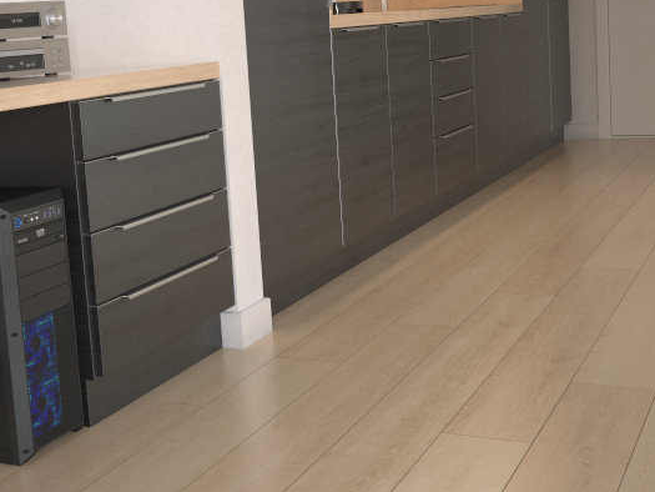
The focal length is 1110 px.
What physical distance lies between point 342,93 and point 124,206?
4.31 feet

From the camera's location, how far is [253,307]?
2956mm

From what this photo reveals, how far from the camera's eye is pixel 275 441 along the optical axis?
7.42 ft

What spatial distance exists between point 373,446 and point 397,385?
37 cm

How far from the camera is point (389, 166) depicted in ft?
13.0

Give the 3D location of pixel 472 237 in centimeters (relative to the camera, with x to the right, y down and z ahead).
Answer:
(53, -3, 418)

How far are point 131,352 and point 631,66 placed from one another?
5.11 meters

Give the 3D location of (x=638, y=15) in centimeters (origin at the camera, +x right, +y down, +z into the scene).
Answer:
(184, -138, 676)

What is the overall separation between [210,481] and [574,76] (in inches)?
213

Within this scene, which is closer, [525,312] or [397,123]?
[525,312]

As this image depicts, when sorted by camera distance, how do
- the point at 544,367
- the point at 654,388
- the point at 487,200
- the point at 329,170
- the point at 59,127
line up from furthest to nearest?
the point at 487,200
the point at 329,170
the point at 544,367
the point at 654,388
the point at 59,127

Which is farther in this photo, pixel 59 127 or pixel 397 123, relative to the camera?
pixel 397 123

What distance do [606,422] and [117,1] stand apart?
1583 mm

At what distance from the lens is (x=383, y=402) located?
8.07ft

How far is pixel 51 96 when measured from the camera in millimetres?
2139

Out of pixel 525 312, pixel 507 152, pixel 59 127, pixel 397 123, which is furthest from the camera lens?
pixel 507 152

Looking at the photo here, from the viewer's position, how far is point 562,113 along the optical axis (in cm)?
674

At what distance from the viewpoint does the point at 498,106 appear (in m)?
5.36

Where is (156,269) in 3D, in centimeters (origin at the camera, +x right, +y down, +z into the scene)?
(-39, 5, 253)

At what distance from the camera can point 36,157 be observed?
229 cm

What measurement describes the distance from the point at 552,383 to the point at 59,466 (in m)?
1.09

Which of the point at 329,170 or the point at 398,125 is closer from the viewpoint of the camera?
the point at 329,170

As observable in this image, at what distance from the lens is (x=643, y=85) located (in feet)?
22.4
